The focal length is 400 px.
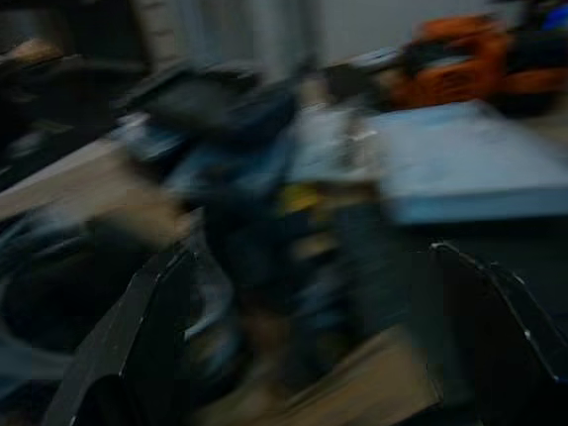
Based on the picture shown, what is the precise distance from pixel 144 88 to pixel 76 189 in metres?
0.134

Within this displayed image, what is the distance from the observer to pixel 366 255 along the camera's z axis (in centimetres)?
26.0

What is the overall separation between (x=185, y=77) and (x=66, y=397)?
1.312 feet

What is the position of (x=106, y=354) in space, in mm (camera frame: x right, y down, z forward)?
(-30, 24, 68)

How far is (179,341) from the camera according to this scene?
9.1cm

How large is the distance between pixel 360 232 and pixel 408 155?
0.269 ft

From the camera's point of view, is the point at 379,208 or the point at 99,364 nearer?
the point at 99,364

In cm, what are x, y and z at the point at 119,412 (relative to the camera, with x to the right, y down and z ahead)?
(-2.7, 3.3, 6.8)

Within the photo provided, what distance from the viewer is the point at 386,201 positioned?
29.7 centimetres

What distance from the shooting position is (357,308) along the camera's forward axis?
8.79 inches

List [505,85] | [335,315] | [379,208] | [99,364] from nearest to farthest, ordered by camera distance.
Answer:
[99,364], [335,315], [379,208], [505,85]

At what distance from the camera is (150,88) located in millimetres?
408

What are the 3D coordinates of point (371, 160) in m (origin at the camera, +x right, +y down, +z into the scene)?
(0.076, -0.045, 0.350)

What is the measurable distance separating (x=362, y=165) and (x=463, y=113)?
0.364ft

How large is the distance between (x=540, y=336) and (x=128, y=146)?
38.3 cm

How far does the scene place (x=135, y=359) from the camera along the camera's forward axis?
0.070 metres

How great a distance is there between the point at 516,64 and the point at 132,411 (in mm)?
458

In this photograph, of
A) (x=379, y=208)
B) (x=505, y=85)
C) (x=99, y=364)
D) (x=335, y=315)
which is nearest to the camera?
(x=99, y=364)

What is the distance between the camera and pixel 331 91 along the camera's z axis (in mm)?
534

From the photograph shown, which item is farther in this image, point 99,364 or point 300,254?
point 300,254

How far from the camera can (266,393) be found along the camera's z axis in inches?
7.73

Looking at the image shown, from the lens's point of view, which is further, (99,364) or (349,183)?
(349,183)

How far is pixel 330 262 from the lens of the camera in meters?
0.259
